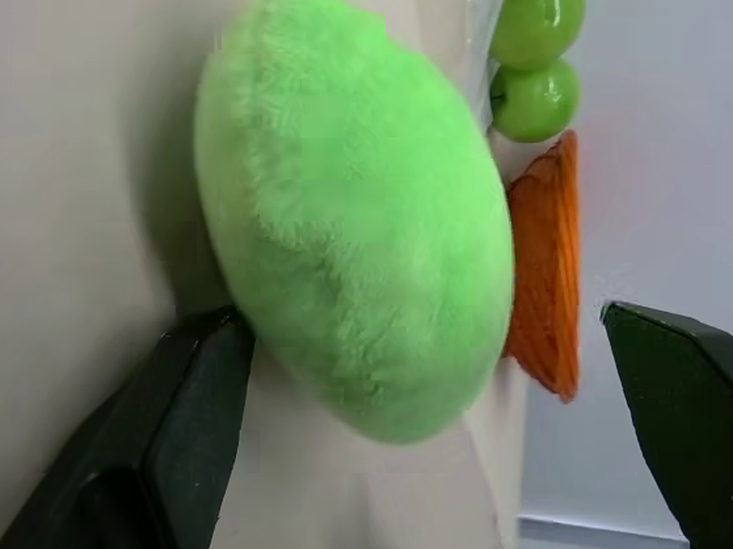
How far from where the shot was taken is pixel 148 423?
6.2cm

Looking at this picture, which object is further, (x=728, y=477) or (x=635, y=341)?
(x=635, y=341)

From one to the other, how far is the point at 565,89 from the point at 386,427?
0.37 metres

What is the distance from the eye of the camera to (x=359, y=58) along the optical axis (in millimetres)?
82

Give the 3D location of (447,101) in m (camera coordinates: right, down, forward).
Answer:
(0.016, -0.034, 0.101)

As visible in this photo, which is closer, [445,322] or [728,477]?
[728,477]

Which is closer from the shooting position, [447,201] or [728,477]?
[728,477]

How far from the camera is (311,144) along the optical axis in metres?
0.07

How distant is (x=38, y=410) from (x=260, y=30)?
6.2cm

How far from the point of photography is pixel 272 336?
8.0 centimetres

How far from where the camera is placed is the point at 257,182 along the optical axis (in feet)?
0.23

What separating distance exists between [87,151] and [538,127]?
0.38m

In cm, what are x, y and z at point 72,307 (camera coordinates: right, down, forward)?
(-4.3, 0.5, 7.7)

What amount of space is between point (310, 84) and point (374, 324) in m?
0.04

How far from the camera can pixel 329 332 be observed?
77 millimetres

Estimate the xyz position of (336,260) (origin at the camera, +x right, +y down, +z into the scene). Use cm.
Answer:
(-0.4, -0.2, 7.4)

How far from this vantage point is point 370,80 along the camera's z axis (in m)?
0.08

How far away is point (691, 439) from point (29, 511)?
3.41 inches

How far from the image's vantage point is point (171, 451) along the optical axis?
64 mm

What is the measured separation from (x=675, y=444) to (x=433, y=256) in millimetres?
48

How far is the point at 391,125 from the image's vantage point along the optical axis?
8.3cm
